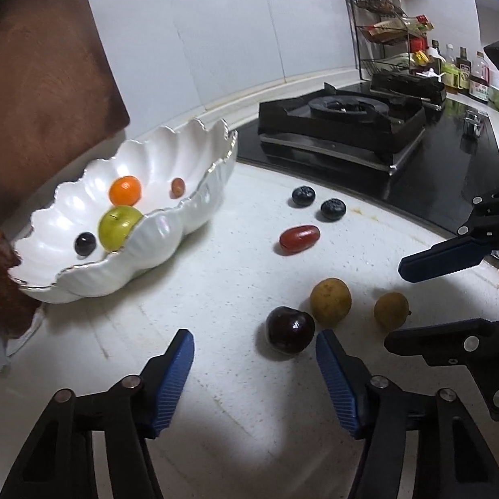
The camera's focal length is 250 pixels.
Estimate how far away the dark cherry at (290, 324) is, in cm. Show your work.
Real size ≈ 2.4 cm
Edge pixels: (283, 352), (295, 309)
Apparent size = √((295 - 283)² + (352 - 309)²) = 45 px
Depth = focal length · real size / apparent size = 250 · 2.4 / 45 = 13.3 cm
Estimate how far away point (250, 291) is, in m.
0.18
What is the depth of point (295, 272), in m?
0.18
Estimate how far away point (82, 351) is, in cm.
16.8
